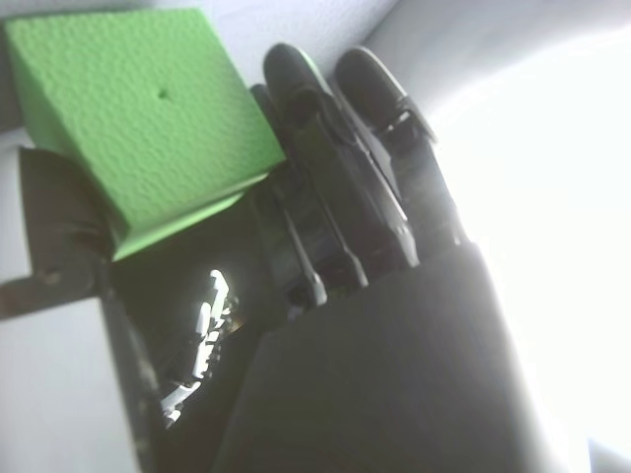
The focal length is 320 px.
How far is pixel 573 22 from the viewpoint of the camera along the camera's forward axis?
228mm

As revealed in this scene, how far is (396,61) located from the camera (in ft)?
1.089

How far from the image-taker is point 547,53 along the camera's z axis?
0.251 m

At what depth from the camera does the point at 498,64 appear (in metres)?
0.278

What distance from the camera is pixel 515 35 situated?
10.10 inches

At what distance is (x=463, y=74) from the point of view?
0.300 meters

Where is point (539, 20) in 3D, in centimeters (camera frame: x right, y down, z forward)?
(15.2, -17.5, 24.0)

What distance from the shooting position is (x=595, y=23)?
22.1 cm

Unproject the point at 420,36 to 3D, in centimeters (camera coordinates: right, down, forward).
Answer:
(7.8, -20.1, 30.3)

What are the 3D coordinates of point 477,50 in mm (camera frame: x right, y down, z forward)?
(122, -175, 281)

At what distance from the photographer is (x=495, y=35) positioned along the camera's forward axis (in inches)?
10.44

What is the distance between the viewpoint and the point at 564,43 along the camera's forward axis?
24.1cm
